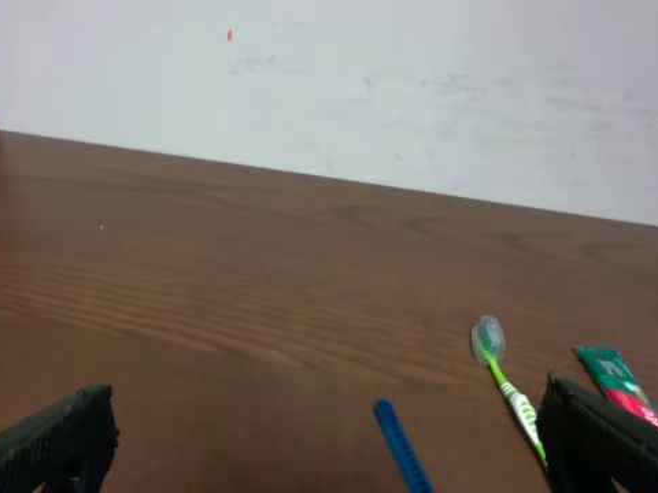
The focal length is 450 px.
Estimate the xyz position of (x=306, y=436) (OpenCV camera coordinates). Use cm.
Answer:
(-1.4, 11.8, 27.6)

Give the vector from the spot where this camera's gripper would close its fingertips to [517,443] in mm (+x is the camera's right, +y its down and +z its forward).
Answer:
(126, 94, 195)

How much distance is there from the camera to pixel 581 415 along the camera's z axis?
0.253 ft

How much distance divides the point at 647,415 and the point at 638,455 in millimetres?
296

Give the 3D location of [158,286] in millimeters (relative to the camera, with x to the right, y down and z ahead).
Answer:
(-149, 35, 383)

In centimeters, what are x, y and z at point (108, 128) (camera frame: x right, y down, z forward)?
(-31.3, -16.9, 62.3)

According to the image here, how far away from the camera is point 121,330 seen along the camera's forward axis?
0.334 meters

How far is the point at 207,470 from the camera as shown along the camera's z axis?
25.0cm

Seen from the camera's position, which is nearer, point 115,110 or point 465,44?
point 465,44

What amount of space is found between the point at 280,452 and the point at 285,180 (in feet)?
1.309

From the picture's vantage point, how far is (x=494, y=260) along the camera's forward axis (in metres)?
0.482

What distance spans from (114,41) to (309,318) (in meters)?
0.456

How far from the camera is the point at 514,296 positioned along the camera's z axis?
43.2cm

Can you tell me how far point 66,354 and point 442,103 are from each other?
1.586ft

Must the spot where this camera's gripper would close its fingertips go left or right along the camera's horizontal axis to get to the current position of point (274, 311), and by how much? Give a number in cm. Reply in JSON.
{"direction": "left", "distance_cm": 4.2}

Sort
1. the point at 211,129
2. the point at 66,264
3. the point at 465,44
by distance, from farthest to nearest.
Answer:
the point at 211,129, the point at 465,44, the point at 66,264

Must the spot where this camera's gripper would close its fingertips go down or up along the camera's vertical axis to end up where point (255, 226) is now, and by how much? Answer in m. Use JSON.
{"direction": "up", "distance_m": 0.056}

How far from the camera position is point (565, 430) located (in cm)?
8.0

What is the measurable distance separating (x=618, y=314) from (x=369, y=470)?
307 mm

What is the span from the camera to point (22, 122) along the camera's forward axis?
2.075 ft

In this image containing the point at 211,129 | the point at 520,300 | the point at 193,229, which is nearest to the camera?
the point at 520,300

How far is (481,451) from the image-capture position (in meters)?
0.282

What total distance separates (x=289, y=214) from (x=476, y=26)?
0.993ft

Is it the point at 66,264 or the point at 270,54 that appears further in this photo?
the point at 270,54

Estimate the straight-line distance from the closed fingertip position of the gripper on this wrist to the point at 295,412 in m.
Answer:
0.210

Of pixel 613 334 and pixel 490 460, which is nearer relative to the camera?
pixel 490 460

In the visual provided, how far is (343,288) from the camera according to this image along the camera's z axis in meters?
0.411
